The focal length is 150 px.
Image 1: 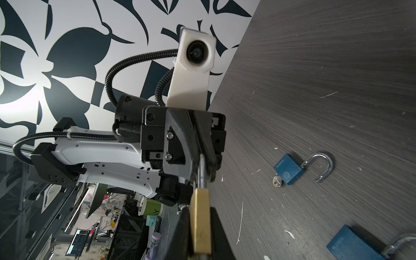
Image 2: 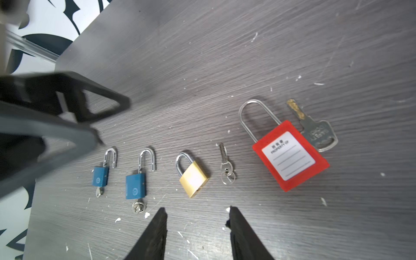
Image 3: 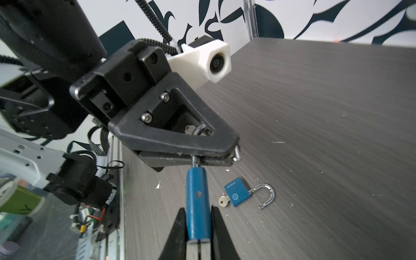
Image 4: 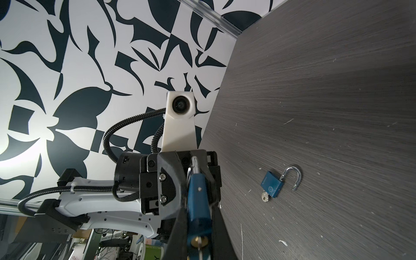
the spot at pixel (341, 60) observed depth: 254mm
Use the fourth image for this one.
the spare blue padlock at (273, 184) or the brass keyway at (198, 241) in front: the brass keyway
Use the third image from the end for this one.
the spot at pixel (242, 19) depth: 192mm
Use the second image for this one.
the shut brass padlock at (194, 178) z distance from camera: 178mm
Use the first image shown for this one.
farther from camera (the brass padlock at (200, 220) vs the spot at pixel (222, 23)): the spot at pixel (222, 23)
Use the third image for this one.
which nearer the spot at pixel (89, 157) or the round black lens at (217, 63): the round black lens at (217, 63)
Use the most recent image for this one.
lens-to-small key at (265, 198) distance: 301mm
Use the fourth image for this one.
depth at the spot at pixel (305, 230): 229mm
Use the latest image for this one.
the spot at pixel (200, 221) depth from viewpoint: 78mm
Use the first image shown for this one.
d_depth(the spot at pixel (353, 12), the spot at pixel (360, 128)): 51mm
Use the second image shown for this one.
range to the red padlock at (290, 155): 123mm
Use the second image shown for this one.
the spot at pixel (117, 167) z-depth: 280mm
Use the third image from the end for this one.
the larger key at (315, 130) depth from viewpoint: 132mm
